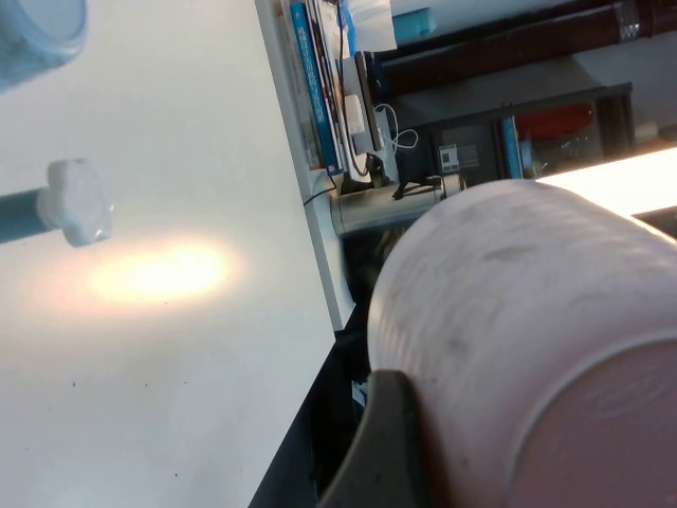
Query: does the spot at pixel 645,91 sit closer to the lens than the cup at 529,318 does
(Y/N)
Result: N
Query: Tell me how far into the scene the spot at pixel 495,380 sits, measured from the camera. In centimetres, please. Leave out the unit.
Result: 9.7
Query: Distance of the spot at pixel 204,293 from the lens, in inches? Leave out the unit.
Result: 23.9
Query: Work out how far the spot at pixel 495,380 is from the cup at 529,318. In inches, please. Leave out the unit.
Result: 0.4
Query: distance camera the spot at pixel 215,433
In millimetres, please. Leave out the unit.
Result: 575
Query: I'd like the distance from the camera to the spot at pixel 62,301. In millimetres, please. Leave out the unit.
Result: 415
